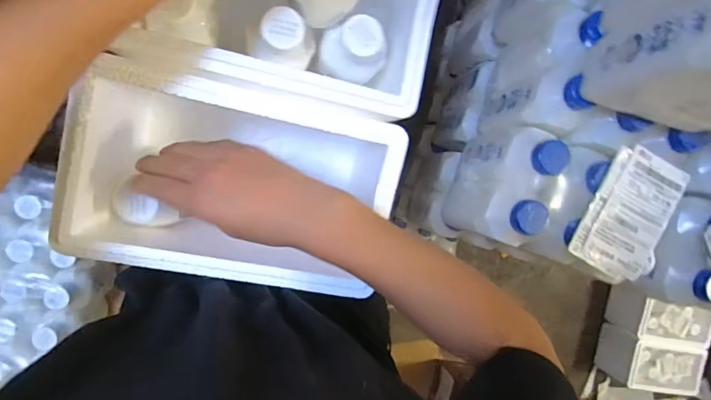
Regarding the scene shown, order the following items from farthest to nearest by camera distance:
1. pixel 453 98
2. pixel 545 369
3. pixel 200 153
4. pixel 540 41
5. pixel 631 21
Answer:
pixel 453 98 → pixel 540 41 → pixel 631 21 → pixel 200 153 → pixel 545 369

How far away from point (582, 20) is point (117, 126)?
0.499 m

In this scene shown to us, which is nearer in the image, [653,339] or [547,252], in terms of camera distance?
[547,252]

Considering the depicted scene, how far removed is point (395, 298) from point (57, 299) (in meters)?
0.597

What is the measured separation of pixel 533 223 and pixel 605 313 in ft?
4.364

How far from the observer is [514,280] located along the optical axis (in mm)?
1548

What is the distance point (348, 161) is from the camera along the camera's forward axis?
20.85 inches

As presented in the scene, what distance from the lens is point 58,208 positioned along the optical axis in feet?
1.180

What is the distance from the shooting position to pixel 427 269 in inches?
14.30

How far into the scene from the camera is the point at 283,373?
26.1cm

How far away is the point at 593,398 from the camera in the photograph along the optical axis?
157.4 cm

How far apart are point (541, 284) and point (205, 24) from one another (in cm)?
141.4

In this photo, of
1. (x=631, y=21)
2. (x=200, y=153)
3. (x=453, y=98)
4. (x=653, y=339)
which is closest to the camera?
(x=200, y=153)

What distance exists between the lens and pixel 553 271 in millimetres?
1462

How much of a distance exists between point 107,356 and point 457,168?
1.668 feet

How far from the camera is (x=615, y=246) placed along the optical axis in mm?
486

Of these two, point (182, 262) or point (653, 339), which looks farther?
point (653, 339)

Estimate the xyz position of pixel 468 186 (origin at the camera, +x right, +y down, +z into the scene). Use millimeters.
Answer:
(153, -19, 589)

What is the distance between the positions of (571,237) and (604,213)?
45mm

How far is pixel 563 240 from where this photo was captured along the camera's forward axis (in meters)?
0.492

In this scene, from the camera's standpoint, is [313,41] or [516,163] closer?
[313,41]

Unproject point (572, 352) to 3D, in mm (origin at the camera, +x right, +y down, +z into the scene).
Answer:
(769, 541, 1540)

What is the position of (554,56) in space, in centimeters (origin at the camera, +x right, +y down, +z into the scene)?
(22.8, -16.4, 49.8)
